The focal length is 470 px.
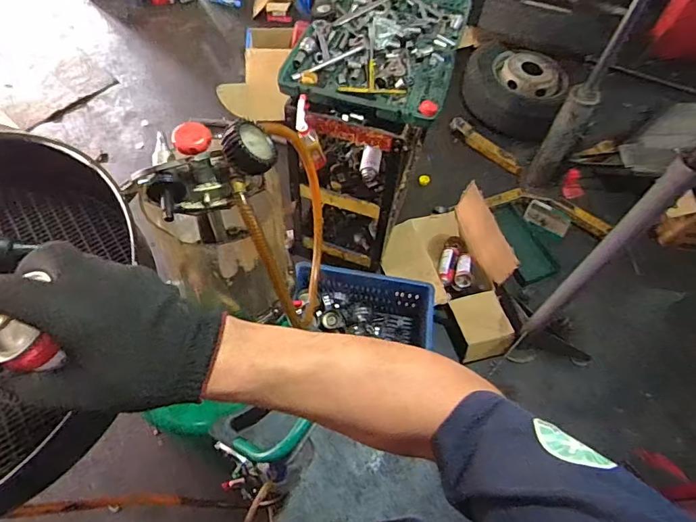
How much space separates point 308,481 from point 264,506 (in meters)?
0.16

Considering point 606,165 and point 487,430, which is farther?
point 606,165

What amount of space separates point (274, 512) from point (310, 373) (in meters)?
1.31

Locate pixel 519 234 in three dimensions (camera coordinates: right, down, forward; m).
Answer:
(0.803, -0.125, 2.192)

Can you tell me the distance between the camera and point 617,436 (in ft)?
5.59

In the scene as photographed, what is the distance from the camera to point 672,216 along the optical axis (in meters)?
2.05

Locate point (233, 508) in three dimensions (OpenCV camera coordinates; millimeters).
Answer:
(-362, 782, 1483)

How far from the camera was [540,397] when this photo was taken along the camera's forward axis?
5.691 feet

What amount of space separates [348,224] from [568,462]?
1.64 metres

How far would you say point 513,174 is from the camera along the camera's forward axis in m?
2.35

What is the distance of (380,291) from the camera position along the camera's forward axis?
5.788ft

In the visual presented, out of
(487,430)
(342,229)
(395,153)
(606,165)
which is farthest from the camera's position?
(606,165)

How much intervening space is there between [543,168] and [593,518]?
2.21 metres

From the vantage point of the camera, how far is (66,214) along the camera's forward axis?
59.9 cm

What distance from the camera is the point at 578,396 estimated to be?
1.72 m

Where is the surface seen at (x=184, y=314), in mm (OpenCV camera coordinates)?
(-121, 39, 348)

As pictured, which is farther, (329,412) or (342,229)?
(342,229)

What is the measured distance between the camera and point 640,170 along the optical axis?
2051 millimetres

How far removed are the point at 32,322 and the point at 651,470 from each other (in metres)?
2.00

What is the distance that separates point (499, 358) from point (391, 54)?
3.743ft

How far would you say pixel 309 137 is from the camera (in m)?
1.39

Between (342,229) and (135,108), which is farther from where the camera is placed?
(135,108)

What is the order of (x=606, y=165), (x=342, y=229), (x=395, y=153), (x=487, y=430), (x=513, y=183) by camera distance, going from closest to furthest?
(x=487, y=430) < (x=395, y=153) < (x=342, y=229) < (x=606, y=165) < (x=513, y=183)
